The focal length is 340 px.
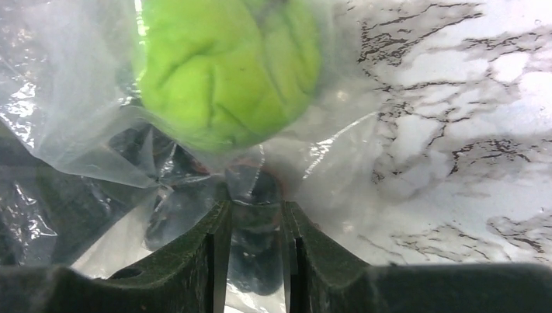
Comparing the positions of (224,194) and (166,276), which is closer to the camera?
(166,276)

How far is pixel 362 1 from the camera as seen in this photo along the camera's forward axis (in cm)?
12.8

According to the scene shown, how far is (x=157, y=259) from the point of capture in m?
0.082

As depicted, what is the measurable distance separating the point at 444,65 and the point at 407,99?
0.057 feet

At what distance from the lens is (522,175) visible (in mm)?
121

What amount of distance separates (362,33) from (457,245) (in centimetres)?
9.8

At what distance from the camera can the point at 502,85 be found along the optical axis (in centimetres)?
11.4

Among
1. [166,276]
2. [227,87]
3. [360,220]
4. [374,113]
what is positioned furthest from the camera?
[360,220]

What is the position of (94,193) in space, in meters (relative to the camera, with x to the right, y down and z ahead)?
(-0.092, 0.019, 0.167)

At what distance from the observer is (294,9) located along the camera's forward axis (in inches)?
4.42

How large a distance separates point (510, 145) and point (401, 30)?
0.057 meters

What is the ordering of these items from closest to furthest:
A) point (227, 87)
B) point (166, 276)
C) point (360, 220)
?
point (166, 276), point (227, 87), point (360, 220)

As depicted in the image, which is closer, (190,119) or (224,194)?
(190,119)

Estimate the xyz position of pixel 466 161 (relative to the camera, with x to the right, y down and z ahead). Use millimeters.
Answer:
(74, 2, 130)

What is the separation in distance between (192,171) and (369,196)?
0.087 m

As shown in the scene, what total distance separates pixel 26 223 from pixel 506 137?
0.208 meters

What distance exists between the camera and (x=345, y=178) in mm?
161

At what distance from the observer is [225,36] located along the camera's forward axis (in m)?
0.105

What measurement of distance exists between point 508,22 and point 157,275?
4.93 inches

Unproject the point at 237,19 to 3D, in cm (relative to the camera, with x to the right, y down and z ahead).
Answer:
(-1.2, -4.3, 10.6)

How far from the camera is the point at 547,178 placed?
0.118 metres

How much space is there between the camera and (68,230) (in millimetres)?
164
